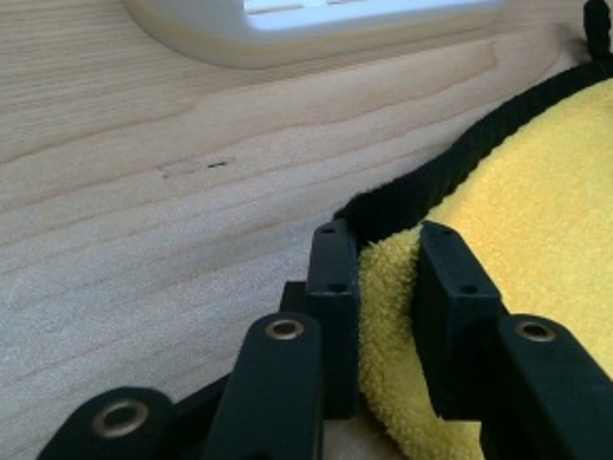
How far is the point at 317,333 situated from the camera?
0.068 meters

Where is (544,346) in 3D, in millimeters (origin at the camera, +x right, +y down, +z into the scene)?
(34, 17, 63)

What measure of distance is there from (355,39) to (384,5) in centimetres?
1.7

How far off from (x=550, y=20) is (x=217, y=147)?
7.48 inches

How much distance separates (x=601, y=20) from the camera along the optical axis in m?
0.200

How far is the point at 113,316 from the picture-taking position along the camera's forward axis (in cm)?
9.8

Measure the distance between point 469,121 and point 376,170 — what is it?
4.9 centimetres

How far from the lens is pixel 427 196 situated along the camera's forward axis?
0.110m

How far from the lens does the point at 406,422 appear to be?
0.083 m

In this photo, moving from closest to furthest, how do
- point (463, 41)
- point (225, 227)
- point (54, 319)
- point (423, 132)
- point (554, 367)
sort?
point (554, 367)
point (54, 319)
point (225, 227)
point (423, 132)
point (463, 41)

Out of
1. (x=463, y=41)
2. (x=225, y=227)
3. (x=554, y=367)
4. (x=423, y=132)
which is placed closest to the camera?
(x=554, y=367)

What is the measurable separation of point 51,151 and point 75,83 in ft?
0.077

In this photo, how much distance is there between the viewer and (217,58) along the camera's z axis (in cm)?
14.1

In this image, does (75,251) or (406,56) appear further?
(406,56)

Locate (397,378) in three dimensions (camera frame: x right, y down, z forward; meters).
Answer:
(0.017, 0.028, 0.086)

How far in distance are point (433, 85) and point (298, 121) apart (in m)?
0.060

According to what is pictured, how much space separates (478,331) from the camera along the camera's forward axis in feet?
0.235

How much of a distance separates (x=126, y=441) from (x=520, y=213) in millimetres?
114

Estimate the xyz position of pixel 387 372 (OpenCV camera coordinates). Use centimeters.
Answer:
(1.5, 2.7, 8.6)

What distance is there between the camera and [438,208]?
0.118 metres

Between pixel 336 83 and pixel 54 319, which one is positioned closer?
pixel 54 319

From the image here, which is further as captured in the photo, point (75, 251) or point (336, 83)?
point (336, 83)

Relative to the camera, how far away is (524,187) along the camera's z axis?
0.447 feet
